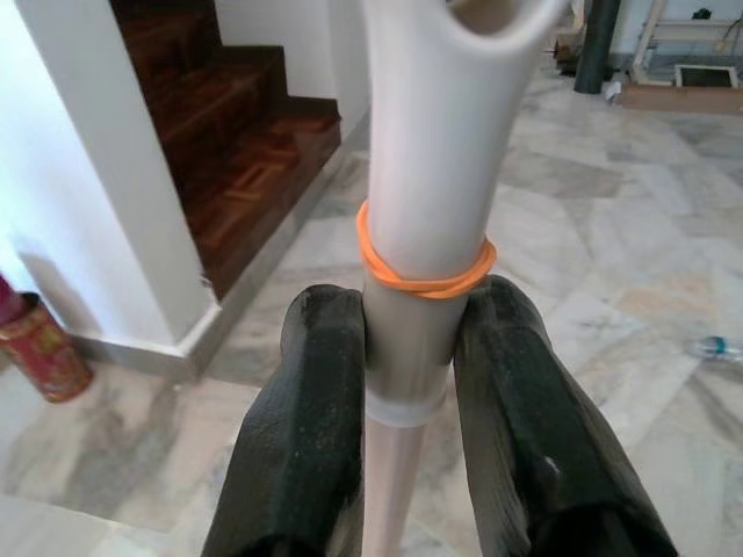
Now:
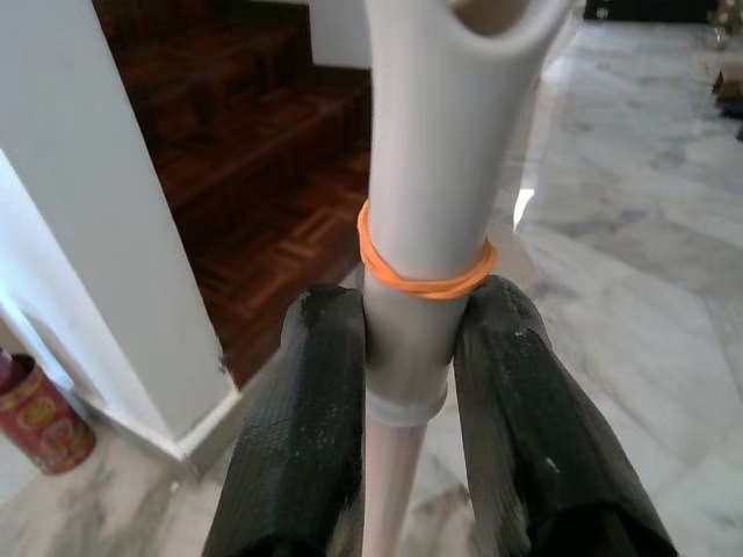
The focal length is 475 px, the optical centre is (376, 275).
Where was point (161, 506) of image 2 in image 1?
[170, 402]
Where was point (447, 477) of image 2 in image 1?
hidden
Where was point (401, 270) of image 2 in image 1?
moved
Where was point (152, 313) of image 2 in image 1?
[153, 226]
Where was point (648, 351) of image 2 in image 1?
[526, 237]
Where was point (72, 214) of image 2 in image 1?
[97, 134]
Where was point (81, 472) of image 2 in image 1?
[89, 395]
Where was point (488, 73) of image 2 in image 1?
moved
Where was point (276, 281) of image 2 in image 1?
[233, 216]
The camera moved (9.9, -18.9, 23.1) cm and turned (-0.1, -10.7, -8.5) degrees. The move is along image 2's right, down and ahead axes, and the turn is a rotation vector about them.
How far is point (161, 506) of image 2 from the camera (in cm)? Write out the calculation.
In image 1: (170, 402)
Lens distortion: small
Corrected for the turn = (170, 402) rotated by (0.1, 10.7, 8.5) degrees = (253, 370)
Shift in y = 370 − 506 = -136 px
Pixels from centre = 370 − 275 = 95 px
Depth = (focal length × move down − pixels from centre × move ahead) ÷ shift = (475 × (-18.9) − 95 × 23.1) ÷ (-136) = (-8977.5 − 2194.5) ÷ (-136) = -11172 ÷ (-136) = 82.1 cm
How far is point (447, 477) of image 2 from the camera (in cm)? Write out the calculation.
In image 1: hidden, so can't triangulate
Depth ≈ 82.7 cm
